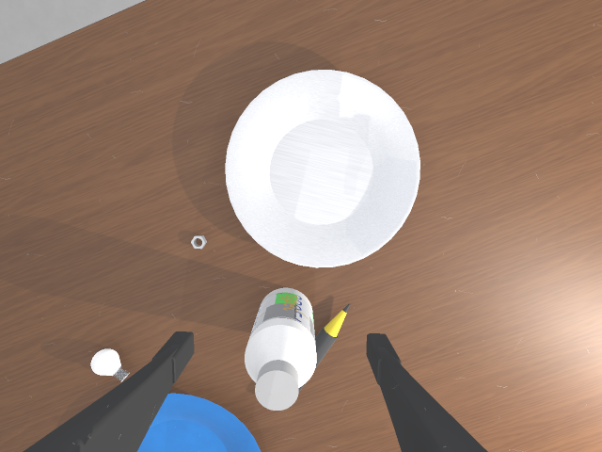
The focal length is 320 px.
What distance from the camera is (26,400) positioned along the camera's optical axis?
1.187 ft

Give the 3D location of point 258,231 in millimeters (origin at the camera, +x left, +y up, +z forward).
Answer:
(42, -5, 314)

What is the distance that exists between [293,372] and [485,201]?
10.09 inches

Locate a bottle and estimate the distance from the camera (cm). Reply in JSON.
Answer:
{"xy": [281, 348], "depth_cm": 23.9}

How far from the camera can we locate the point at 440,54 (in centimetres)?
31.1

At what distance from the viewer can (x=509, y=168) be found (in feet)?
1.069

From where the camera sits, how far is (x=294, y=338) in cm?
24.8

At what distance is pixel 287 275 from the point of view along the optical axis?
34.2 centimetres

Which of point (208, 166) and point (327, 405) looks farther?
point (327, 405)

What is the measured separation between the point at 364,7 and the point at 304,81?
0.314ft

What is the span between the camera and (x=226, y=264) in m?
0.340

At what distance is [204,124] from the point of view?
0.320 m

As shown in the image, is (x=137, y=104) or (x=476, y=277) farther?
(x=476, y=277)

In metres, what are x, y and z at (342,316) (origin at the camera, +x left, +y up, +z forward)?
(-0.044, -0.095, 0.334)

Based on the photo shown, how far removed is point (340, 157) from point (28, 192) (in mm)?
322

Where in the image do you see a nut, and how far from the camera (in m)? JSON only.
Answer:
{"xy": [196, 245], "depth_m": 0.333}

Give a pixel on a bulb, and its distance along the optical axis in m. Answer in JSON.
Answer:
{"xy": [108, 364], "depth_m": 0.332}

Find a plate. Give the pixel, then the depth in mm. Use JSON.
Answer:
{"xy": [323, 169], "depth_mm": 322}

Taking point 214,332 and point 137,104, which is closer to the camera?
point 137,104

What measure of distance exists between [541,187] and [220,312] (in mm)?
359

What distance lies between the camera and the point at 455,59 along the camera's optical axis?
312 millimetres
